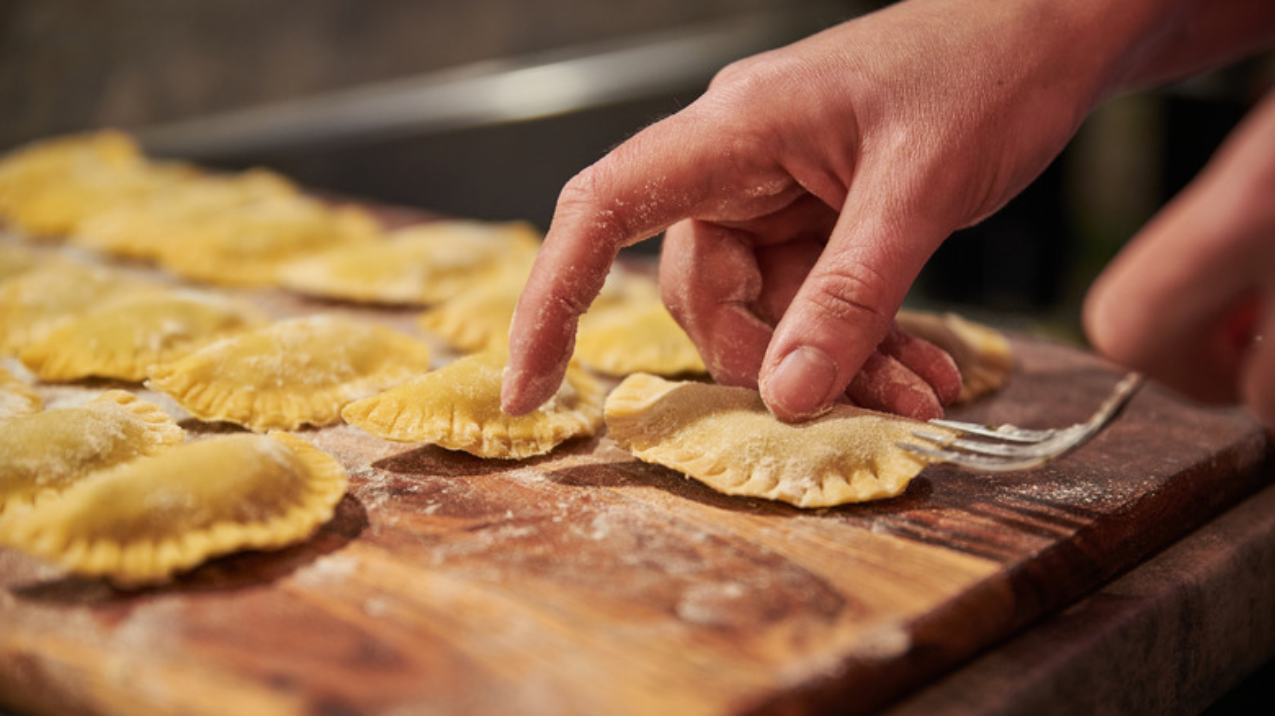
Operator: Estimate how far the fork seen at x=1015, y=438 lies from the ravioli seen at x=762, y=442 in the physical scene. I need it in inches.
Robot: 2.3 in
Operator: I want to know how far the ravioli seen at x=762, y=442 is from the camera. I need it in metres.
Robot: 0.369 m
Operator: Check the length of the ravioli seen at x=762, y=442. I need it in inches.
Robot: 2.9 in
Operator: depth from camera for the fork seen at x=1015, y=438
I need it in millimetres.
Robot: 362 mm
